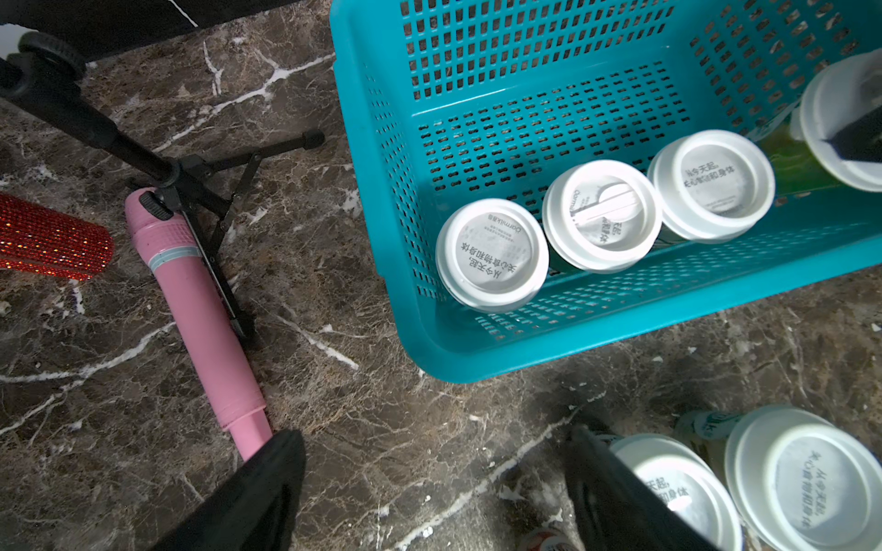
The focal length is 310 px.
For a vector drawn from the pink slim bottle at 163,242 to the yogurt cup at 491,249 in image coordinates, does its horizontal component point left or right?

right

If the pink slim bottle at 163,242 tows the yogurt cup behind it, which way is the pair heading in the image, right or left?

left

